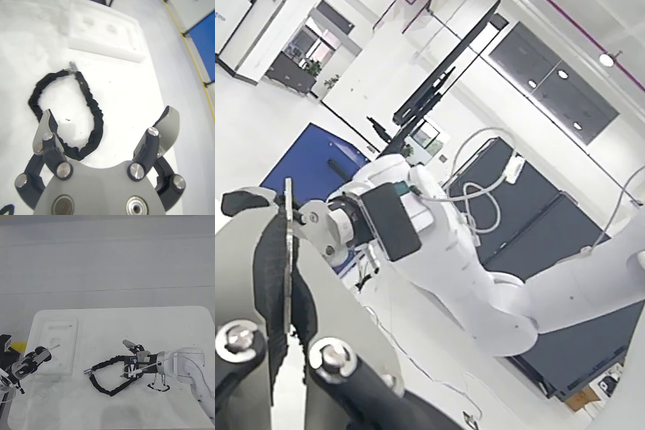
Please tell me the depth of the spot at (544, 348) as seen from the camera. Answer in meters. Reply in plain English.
Estimated at 4.52 metres.
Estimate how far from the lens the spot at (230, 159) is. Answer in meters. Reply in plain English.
It's 3.09 metres away.
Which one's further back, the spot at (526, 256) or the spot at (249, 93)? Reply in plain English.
The more distant is the spot at (249, 93).
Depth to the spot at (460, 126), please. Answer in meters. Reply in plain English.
The spot at (460, 126) sits about 6.86 metres away.
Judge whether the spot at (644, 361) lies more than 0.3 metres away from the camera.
yes
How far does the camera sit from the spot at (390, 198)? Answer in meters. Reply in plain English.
It's roughly 0.37 metres from the lens.
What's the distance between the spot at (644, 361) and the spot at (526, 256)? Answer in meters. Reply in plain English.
About 4.05 metres, straight-line.
